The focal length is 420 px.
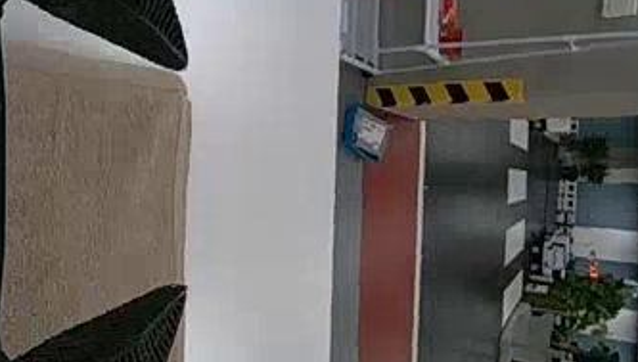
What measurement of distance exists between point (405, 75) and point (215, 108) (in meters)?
1.853

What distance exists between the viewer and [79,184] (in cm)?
26.4

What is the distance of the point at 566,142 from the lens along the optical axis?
39.268 feet

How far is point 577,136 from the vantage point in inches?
465.96

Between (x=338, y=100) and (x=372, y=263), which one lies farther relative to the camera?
(x=372, y=263)

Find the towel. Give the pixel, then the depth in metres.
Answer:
(91,179), 0.269 metres

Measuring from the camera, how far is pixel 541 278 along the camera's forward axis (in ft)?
26.737

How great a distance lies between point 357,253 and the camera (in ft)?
7.420

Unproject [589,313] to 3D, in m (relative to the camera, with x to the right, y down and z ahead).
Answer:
(5.078, 2.493, 7.392)

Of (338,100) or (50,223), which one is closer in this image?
(50,223)

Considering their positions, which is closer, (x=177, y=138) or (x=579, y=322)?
(x=177, y=138)

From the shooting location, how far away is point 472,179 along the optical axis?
4.234m

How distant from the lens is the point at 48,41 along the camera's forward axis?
264 mm

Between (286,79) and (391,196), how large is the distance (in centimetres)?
222.4

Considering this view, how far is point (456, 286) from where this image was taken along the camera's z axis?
393.8 cm

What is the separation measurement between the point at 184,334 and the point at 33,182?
169 mm

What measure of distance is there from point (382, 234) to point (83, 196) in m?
2.334

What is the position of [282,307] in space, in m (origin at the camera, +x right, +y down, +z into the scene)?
(-0.038, 0.135, 0.449)
